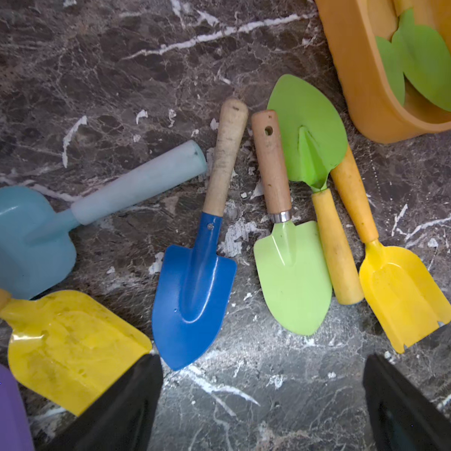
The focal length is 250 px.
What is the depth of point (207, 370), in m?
0.218
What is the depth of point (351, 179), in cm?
23.3
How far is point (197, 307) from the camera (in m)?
0.214
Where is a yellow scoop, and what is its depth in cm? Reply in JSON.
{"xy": [73, 348], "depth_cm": 19.4}
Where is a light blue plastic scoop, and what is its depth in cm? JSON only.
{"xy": [0, 235], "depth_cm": 18.0}
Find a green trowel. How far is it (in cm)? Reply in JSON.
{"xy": [294, 276], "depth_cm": 23.2}
